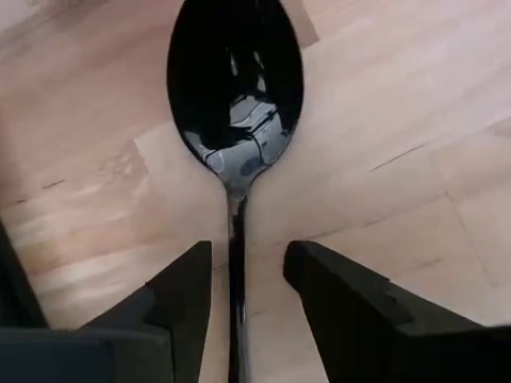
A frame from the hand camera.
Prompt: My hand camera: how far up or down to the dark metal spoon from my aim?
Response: In the tool frame, the dark metal spoon's up/down displacement from the approach line is 47 millimetres up.

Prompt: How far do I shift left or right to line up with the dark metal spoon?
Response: Seen from the wrist camera, the dark metal spoon is offset from the fingertips by 7 millimetres left.

